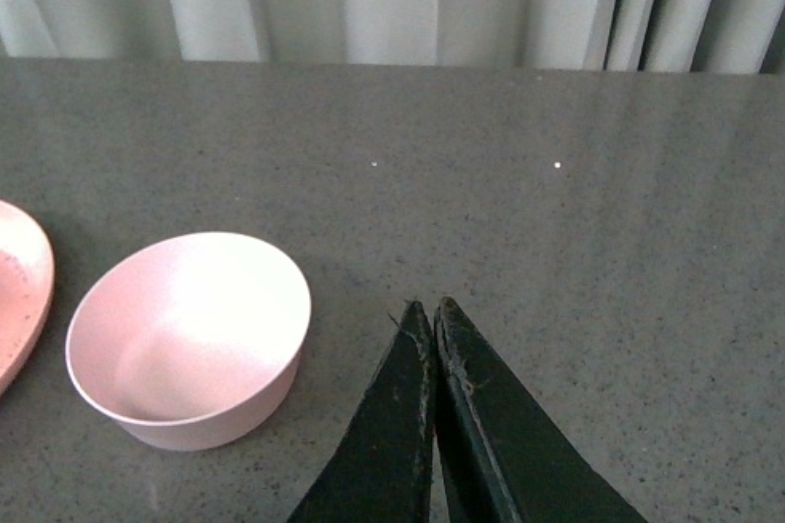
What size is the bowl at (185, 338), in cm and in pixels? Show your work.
Physical size ≈ 12.2 cm
Opposite edges: (125, 429), (261, 240)
Size in the image = sqrt((261 - 125)^2 + (429 - 240)^2) = 233 px
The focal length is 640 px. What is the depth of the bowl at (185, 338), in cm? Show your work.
Distance from the camera = focal length * physical size / size in the image = 640 * 12.2 / 233 = 33.5 cm
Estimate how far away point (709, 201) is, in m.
0.469
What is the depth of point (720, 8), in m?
0.598
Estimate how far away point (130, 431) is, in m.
0.295
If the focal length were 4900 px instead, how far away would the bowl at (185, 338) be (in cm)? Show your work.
Distance from the camera = focal length * physical size / size in the image = 4900 * 12.2 / 233 = 256.6 cm
